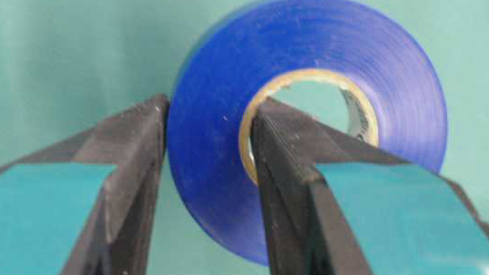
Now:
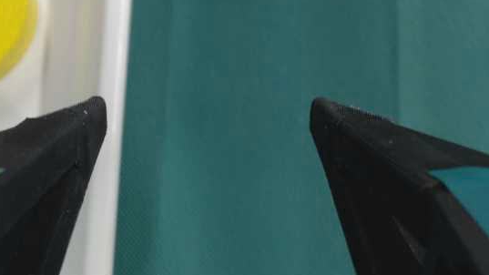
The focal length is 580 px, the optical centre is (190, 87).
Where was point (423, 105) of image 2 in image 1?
out of view
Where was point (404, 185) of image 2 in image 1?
on the gripper
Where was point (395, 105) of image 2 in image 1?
out of view
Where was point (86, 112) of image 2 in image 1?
on the gripper
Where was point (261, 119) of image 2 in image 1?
out of view
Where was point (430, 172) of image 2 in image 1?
on the gripper
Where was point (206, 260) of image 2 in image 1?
out of view
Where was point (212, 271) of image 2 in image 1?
out of view
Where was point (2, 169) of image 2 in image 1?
on the gripper
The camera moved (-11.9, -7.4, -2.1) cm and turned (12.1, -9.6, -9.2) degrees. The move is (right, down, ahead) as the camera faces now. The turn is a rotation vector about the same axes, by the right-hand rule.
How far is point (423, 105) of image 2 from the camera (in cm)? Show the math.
Match in image 1: out of view, so can't triangulate
Depth: about 25.7 cm
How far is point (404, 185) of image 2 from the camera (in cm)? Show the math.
Match in image 1: it moves with the camera, so can't triangulate
Depth: about 10.1 cm
